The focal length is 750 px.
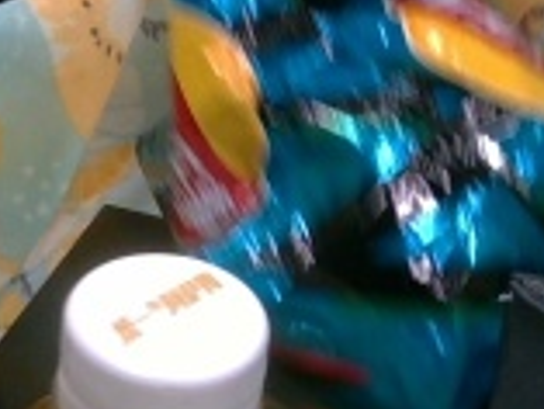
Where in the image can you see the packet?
(348, 188)

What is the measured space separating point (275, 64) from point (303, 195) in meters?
0.026

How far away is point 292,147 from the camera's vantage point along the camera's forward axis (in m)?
0.146

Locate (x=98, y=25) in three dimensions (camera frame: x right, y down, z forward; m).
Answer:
(-0.033, -0.033, 0.141)

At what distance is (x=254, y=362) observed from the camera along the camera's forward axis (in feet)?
0.338

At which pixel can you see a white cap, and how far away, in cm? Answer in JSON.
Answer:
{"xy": [168, 355], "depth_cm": 9.8}

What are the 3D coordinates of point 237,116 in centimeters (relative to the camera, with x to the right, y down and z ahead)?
(-0.7, -1.7, 14.6)

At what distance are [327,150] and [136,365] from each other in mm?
64

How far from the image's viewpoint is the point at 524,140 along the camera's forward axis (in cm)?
15.5

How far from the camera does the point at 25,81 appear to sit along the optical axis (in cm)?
11.7

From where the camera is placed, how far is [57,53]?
0.415 ft

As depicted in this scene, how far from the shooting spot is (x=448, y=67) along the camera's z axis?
0.506 ft

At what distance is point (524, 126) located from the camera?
0.510ft

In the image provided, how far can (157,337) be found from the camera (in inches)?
3.97
